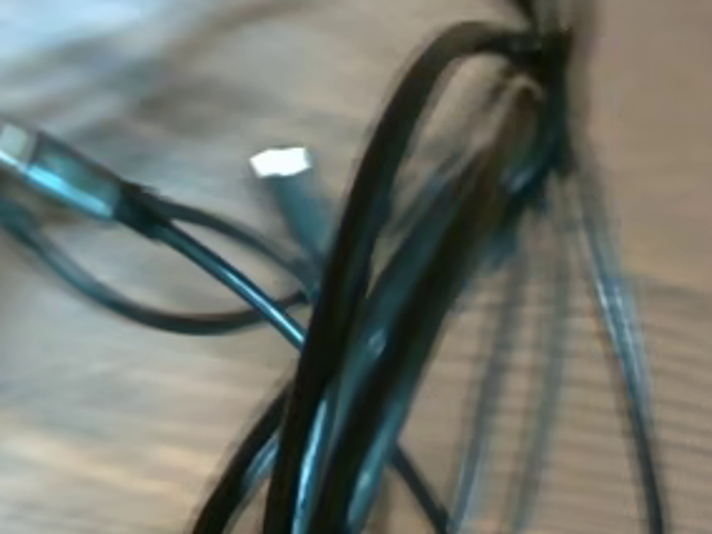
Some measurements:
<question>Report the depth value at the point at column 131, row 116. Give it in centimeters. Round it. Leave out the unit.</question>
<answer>22</answer>
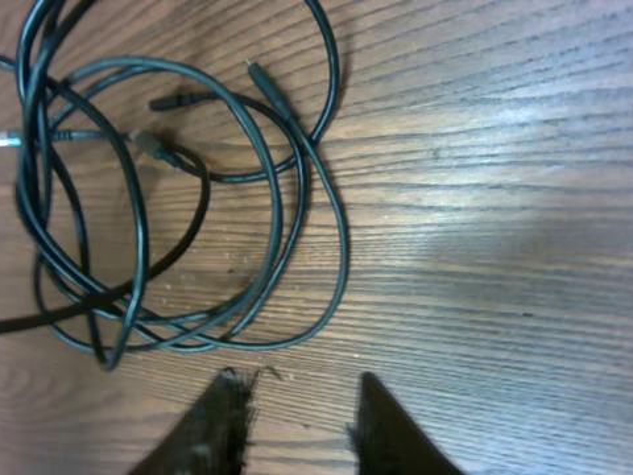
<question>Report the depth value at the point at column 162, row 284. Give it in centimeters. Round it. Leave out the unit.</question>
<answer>27</answer>
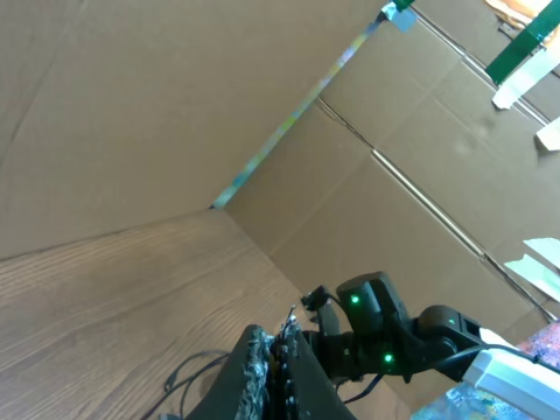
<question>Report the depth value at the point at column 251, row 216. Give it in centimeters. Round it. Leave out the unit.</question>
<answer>119</answer>
